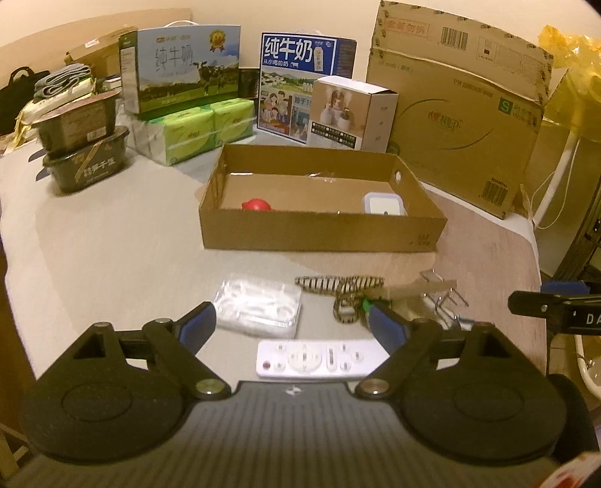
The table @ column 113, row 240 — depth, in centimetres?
Roughly 34.5 cm
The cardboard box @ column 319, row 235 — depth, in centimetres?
Roughly 34.9 cm
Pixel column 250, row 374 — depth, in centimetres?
Roughly 23.2 cm
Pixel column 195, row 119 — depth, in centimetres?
Roughly 51.7 cm
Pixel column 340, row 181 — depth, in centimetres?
Roughly 52.7 cm
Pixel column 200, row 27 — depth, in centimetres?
Roughly 45.2 cm
